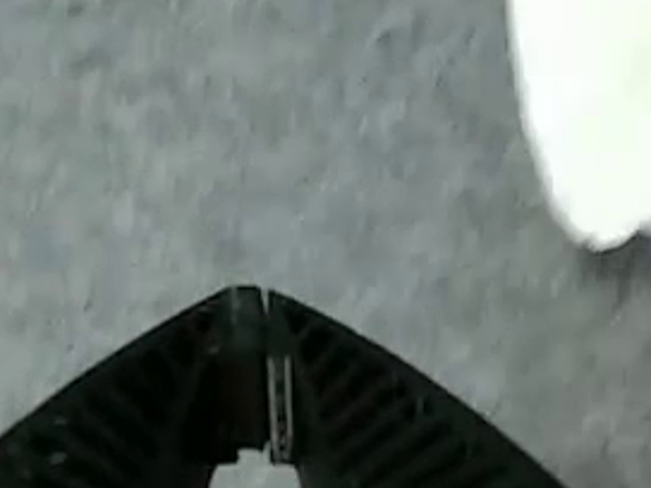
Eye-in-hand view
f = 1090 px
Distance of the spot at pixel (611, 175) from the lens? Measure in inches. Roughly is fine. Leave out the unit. 11
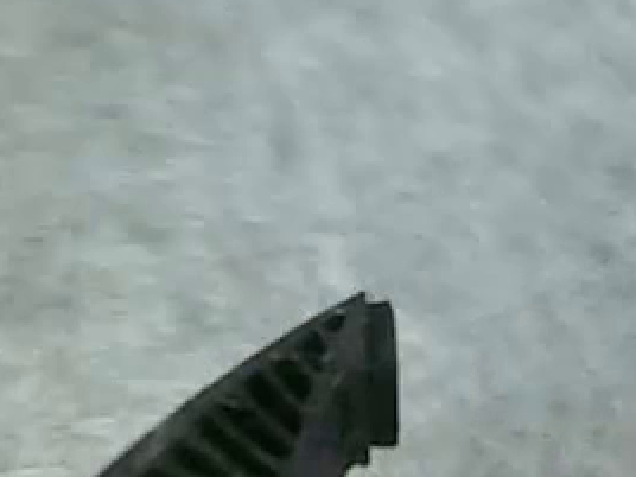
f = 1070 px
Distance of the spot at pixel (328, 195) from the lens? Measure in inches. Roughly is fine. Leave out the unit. 10
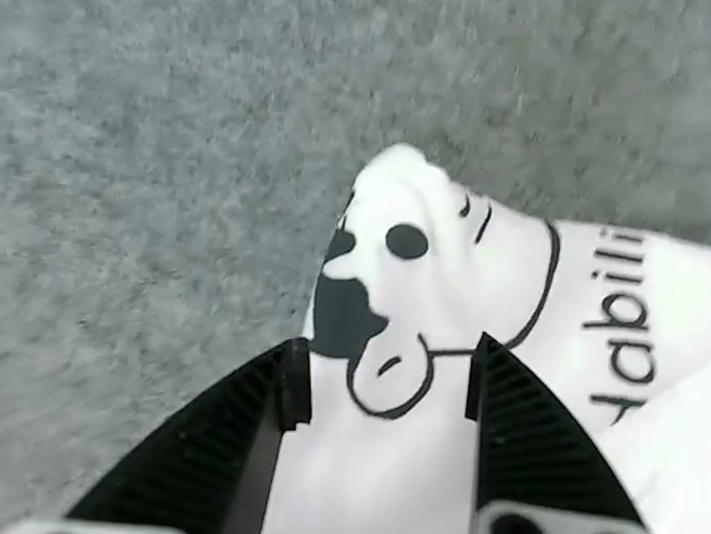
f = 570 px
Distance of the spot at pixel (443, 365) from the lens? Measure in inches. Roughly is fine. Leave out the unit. 6
